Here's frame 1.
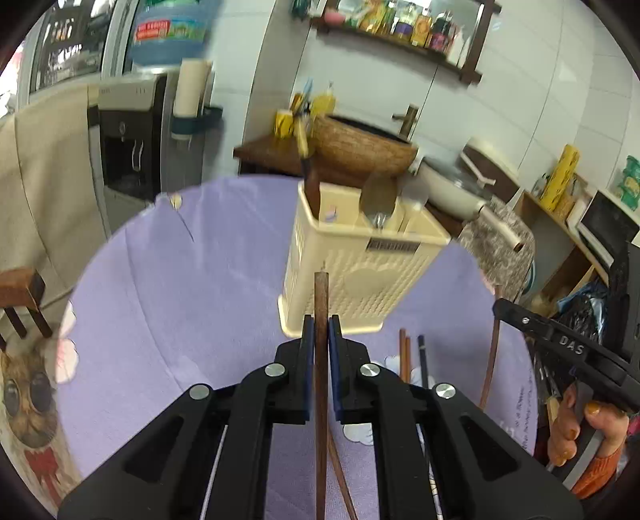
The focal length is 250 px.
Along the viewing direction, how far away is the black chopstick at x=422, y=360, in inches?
The distance from the camera to the black chopstick at x=422, y=360 is 11.0 inches.
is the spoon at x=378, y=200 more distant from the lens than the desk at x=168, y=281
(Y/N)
N
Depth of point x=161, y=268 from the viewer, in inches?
The distance between the lens and point x=161, y=268 is 11.0 inches.
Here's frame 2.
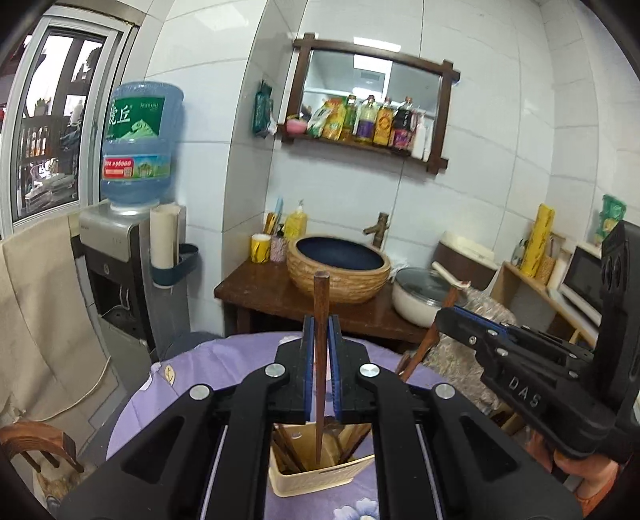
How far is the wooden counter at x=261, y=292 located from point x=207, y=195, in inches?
The distance separating the wooden counter at x=261, y=292 and point x=207, y=195 is roughly 14.7 inches.
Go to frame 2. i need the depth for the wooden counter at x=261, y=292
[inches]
The range from the camera to the wooden counter at x=261, y=292 is 32.1 inches.
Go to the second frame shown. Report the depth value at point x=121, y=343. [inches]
Measured from the camera, point x=121, y=343 is 26.3 inches away.
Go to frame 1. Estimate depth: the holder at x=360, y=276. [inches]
Relative to the camera, the holder at x=360, y=276 sits at a depth of 8.5 inches.
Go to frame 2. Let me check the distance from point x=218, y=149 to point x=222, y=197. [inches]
A straight line from point x=218, y=149 to point x=222, y=197 would be 6.3 inches long.
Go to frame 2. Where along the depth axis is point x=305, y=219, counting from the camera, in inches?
Judging by eye, point x=305, y=219 is 42.9 inches from the camera.
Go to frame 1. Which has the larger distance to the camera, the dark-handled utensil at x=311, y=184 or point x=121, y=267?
In terms of distance to the camera, between the dark-handled utensil at x=311, y=184 and point x=121, y=267 the larger belongs to point x=121, y=267.
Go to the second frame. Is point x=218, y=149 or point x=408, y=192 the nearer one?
Between point x=218, y=149 and point x=408, y=192, the one closer to the camera is point x=218, y=149.
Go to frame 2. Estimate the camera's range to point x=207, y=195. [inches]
Point x=207, y=195 sits 28.9 inches from the camera.
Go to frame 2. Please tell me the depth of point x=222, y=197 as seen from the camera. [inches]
Point x=222, y=197 appears at a camera distance of 28.8 inches.
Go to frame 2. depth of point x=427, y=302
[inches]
The z-distance from the camera to point x=427, y=302 is 27.3 inches.
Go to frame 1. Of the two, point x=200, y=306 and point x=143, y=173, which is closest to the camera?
Looking at point x=200, y=306 and point x=143, y=173, the camera sits closer to point x=200, y=306.
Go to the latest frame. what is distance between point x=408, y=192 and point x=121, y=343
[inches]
A straight line from point x=408, y=192 to point x=121, y=343 would be 53.3 inches long.
